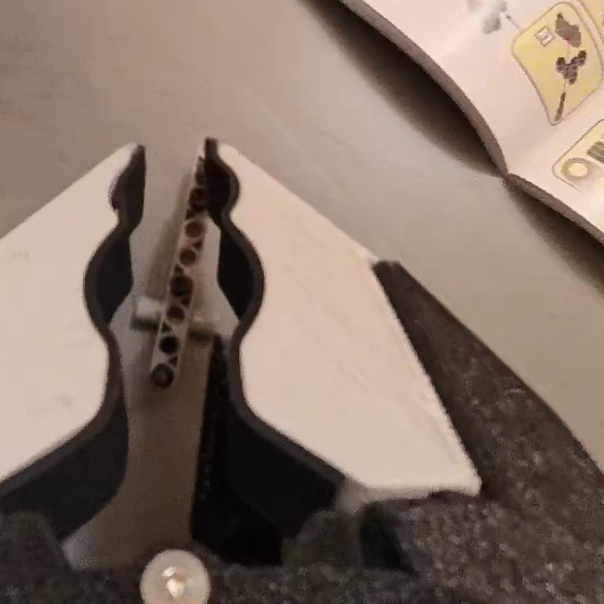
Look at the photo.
does point [23, 6] sit closer to the lens than point [97, 332] does
(yes/no)

no

Where along the depth axis is point [529, 297], counting from the camera? I need it in centimetres. Just the number.

19.0

What's the range from the camera to point [596, 501]? I need it in centimetres. Just the number.

7.4

Which is farther out, point [10, 426] or point [520, 182]?

point [520, 182]

Tell me the distance from the camera to point [104, 463]. I need it in centimetres. Just the number.

7.3

